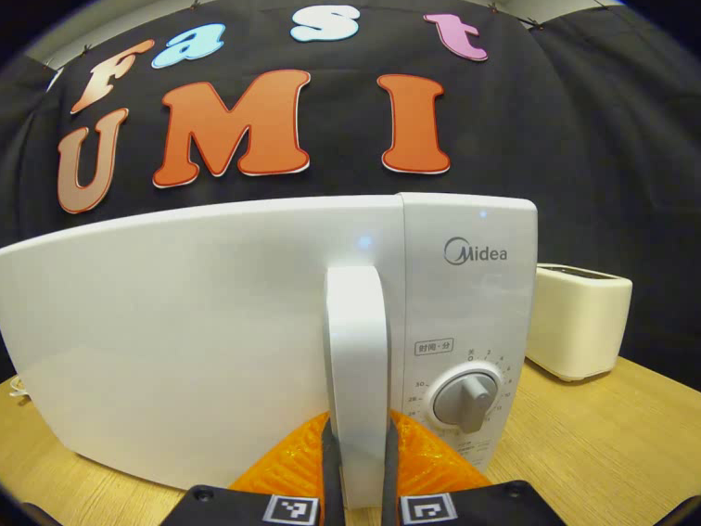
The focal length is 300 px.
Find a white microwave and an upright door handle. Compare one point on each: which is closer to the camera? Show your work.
White microwave: pixel (177, 347), depth ≈ 12.1 cm
Upright door handle: pixel (356, 337), depth ≈ 9.8 cm
Depths: 9.8 < 12.1
Closer: upright door handle
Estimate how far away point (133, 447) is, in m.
0.134
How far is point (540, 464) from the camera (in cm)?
18.0
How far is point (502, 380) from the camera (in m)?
0.135
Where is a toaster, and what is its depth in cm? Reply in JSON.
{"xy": [579, 318], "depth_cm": 28.7}
